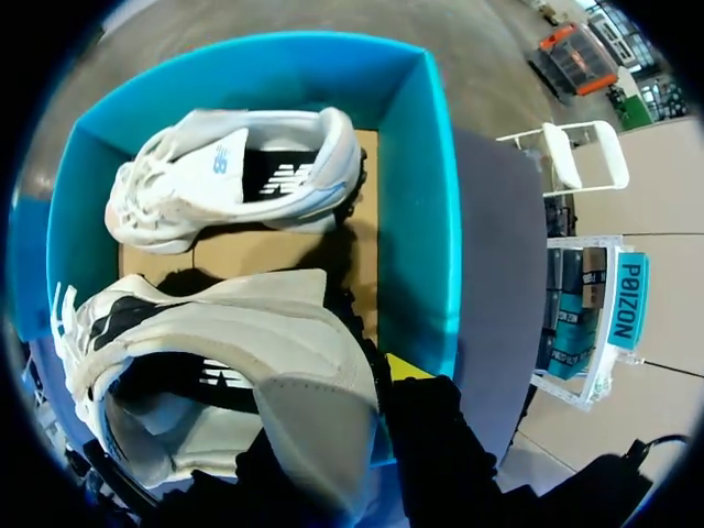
distance from camera to the spot at pixel 309,99 ... 17 cm
camera depth of the shoebox at 410,198 ... 16 cm
further back: the spot at pixel 388,295 or the spot at pixel 417,105 ... the spot at pixel 388,295
the spot at pixel 210,142 observed depth ... 13 cm
range the spot at pixel 388,295 to the shoebox at 410,198 ... 9 cm
